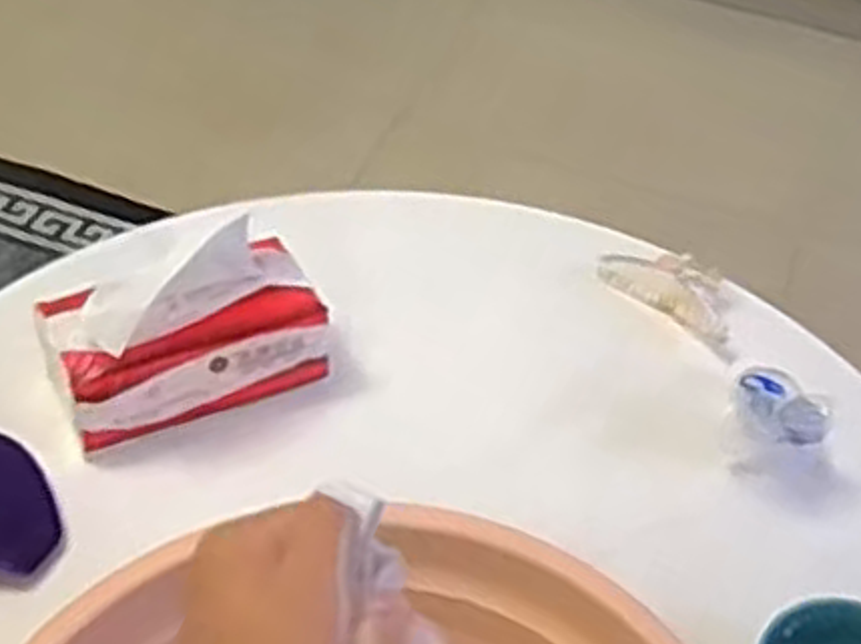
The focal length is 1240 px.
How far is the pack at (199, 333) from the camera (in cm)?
82.4
